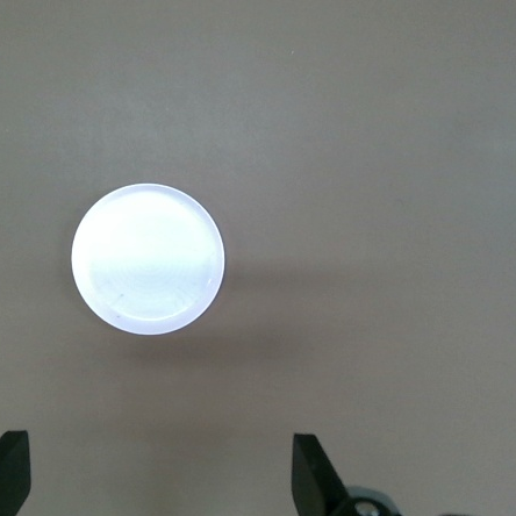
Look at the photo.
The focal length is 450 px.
If the end effector should aim straight at the small pale pink plate @ (148, 258), what in-plane move is needed? -> Correction is 4.3 cm left and 4.1 cm up.
What's the remaining forward stroke to the small pale pink plate @ (148, 258)? -> 40.3 cm.
